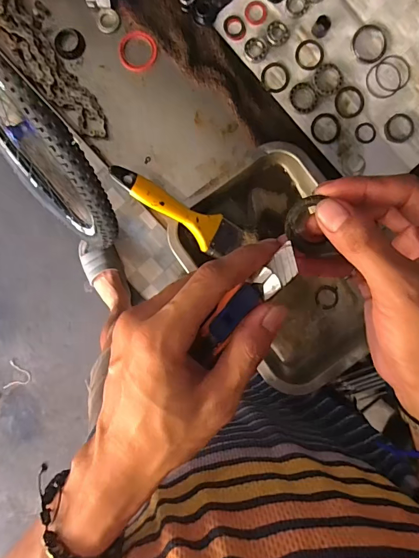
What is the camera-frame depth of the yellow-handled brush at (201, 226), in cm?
43.1
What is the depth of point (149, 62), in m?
0.457
